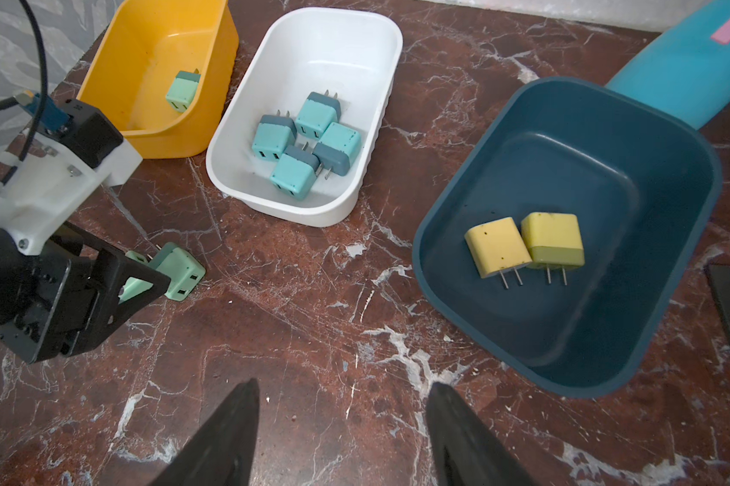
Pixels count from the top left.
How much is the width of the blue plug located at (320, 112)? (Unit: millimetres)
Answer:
43 millimetres
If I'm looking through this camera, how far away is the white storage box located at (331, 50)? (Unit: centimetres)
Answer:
38.6 centimetres
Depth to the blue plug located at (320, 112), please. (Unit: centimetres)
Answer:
34.3 centimetres
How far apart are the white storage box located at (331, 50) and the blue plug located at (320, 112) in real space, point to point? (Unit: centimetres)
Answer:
10.4 centimetres
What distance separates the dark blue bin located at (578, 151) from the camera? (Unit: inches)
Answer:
12.1 inches
